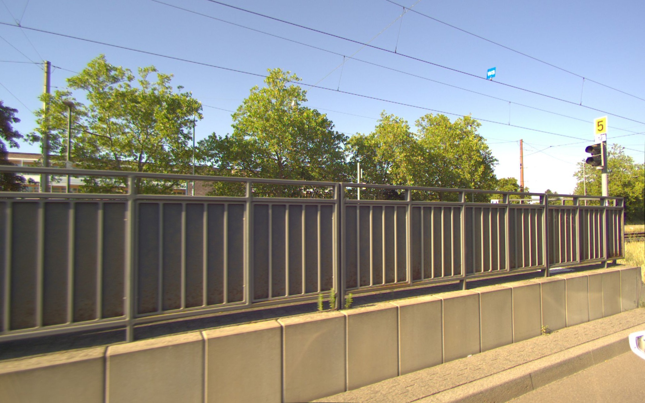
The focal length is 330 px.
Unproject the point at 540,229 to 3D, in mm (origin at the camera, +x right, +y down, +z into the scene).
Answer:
(2565, 296, 3941)

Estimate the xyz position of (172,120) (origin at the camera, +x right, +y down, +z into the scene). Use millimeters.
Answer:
(-10264, -5368, 22232)

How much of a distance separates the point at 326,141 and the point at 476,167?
19140 millimetres

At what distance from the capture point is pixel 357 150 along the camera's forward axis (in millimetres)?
33733

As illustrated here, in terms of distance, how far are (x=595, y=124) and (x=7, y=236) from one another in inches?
424

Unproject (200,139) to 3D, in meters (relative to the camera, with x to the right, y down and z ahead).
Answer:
(-10.63, -5.31, 28.34)

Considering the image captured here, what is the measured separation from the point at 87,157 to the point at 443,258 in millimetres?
29318

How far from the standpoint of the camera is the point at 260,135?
2673 centimetres

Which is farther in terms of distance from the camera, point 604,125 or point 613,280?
point 604,125

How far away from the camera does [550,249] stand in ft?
13.2

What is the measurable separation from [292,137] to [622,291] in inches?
962

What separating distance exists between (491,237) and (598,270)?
203cm

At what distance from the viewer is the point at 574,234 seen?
4326 millimetres

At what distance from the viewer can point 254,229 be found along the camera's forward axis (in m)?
2.30

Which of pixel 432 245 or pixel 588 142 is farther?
pixel 588 142

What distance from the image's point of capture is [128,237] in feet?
6.40

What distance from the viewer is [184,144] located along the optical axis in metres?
31.2

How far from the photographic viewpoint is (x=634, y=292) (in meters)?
4.78

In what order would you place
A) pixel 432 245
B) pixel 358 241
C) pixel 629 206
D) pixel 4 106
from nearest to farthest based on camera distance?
pixel 358 241 → pixel 432 245 → pixel 4 106 → pixel 629 206

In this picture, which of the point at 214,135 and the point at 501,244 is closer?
the point at 501,244

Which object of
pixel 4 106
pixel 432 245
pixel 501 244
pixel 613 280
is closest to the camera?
pixel 432 245

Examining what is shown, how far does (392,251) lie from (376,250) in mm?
192

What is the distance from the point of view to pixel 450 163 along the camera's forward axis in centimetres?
4286
